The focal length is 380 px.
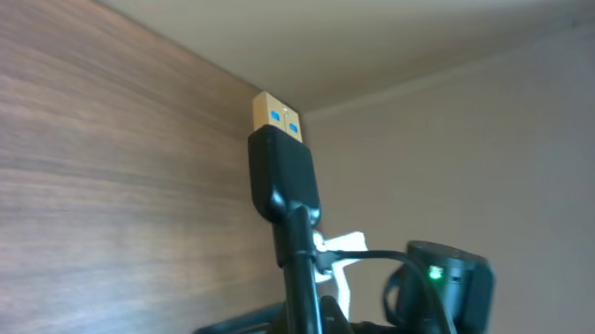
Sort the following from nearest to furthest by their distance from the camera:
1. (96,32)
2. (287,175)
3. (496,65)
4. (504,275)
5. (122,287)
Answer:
(287,175) → (122,287) → (96,32) → (504,275) → (496,65)

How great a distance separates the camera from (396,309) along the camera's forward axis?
0.296m

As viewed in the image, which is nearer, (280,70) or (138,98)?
(138,98)

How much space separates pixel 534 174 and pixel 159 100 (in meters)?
0.713

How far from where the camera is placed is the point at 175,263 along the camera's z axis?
49.4 centimetres

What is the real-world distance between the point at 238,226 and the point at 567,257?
2.079ft

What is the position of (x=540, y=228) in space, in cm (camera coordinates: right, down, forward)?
(48.7, 12.4, 71.9)

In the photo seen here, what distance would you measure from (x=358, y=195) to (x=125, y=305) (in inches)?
23.50

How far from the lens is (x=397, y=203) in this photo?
856 mm

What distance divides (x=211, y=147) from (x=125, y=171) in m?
0.178

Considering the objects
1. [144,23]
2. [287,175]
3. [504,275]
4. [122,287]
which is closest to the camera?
[287,175]

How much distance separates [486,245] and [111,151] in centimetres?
71.3

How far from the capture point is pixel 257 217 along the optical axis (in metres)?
0.689

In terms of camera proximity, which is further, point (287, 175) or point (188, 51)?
point (188, 51)

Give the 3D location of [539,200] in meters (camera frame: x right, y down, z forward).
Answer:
(0.488, 0.069, 0.726)

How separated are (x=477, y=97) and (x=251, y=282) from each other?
0.609 metres

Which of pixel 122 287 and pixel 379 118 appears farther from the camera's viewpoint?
pixel 379 118

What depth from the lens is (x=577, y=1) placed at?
677mm

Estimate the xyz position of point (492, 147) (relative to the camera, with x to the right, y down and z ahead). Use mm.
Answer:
(416, -40, 776)

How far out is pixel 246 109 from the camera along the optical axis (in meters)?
0.744

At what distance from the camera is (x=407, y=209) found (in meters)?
0.843

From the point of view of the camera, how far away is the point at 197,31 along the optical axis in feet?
1.941

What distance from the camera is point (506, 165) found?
0.761m
